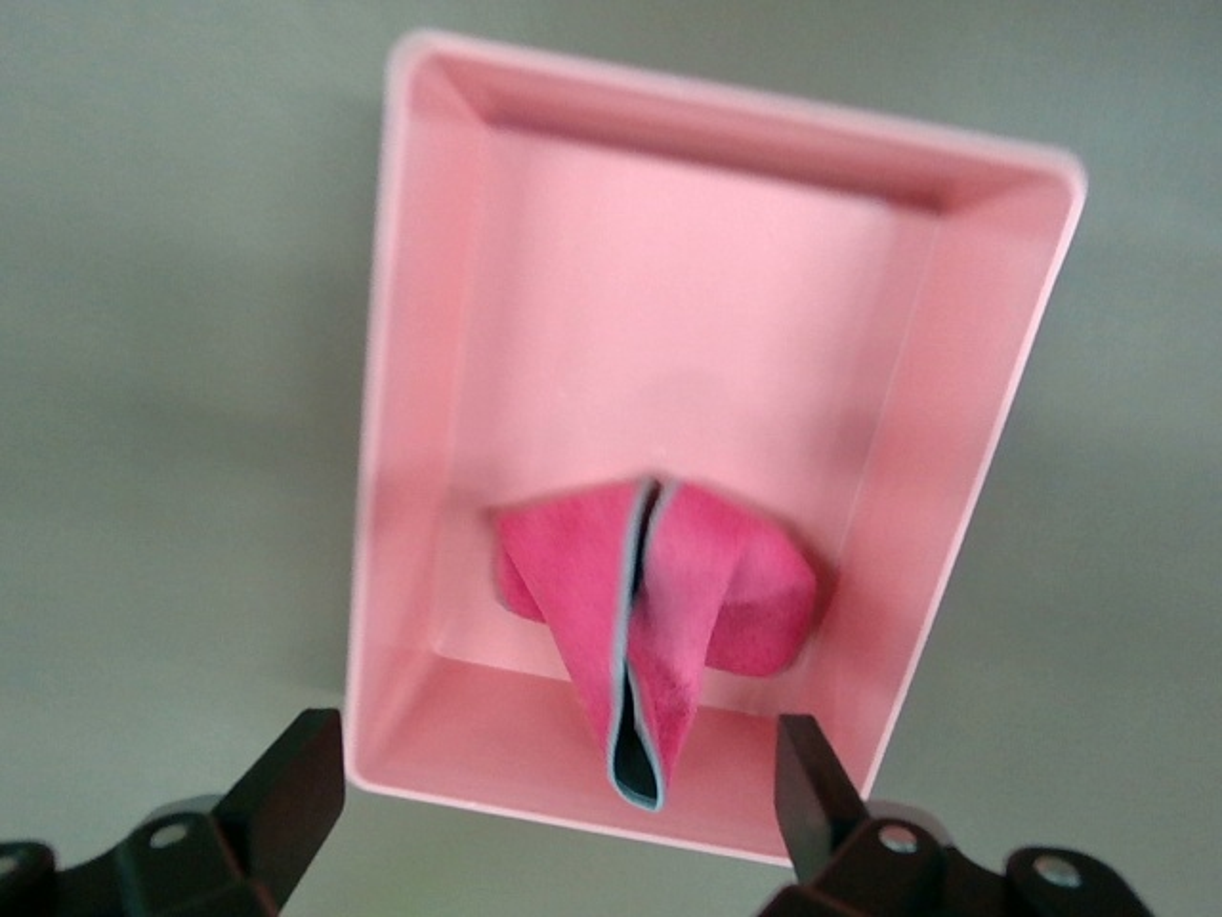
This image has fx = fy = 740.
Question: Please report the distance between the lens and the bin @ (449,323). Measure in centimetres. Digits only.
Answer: 35.5

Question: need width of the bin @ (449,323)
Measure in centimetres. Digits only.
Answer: 24.4

